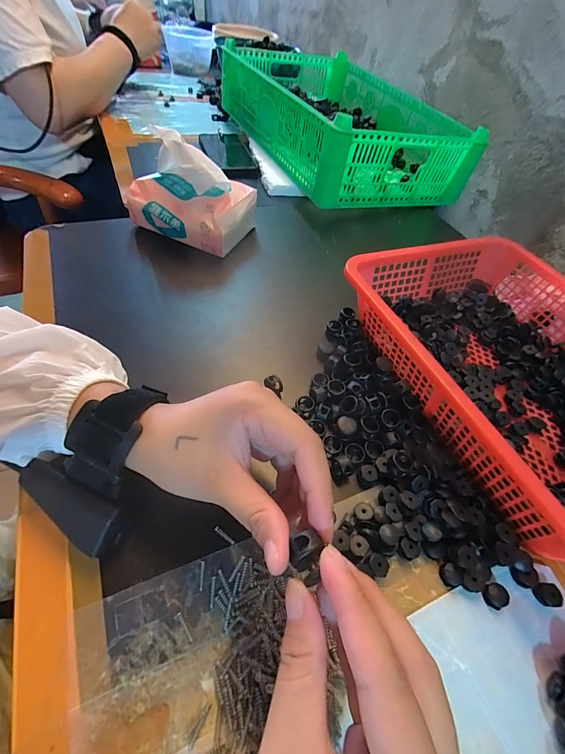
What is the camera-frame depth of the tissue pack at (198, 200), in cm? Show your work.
Edges: (134, 179), (250, 231)
True span across the line of sight ≈ 15.8 cm
Span in pixels = √((250 - 134)² + (231 - 179)²) = 127 px
Focal length ≈ 340 px
Depth = focal length × true span / span in pixels = 340 × 15.8 / 127 = 42.3 cm
